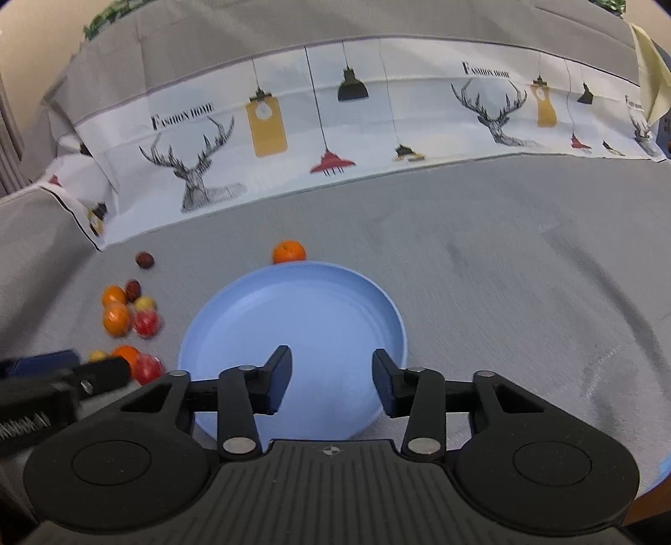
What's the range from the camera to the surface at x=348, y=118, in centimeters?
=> 52.8 cm
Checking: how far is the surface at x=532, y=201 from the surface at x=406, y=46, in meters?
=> 0.366 m
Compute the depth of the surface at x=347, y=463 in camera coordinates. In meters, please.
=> 0.054 m
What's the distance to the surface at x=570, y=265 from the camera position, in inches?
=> 11.6 in
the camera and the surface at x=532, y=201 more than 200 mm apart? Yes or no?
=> yes
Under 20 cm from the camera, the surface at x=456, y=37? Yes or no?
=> no
